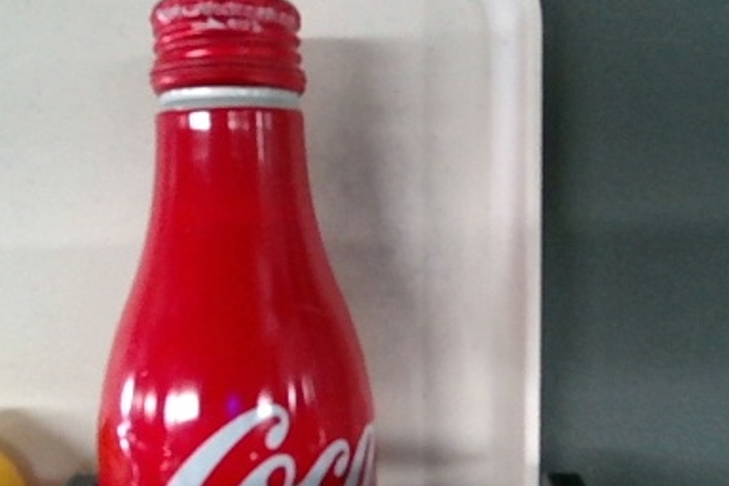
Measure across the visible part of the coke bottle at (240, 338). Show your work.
Physical size ~ 4.3 cm
Edges: (114, 338), (357, 338)
Size in the image = 357 - 114 = 243 px
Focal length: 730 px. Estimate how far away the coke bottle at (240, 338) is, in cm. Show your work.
Depth = focal length * physical size / size in the image = 730 * 4.3 / 243 = 12.9 cm
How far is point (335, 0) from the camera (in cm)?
16.9
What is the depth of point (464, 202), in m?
0.167
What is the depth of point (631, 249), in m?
0.167
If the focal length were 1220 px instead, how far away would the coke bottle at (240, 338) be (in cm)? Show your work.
Depth = focal length * physical size / size in the image = 1220 * 4.3 / 243 = 21.6 cm
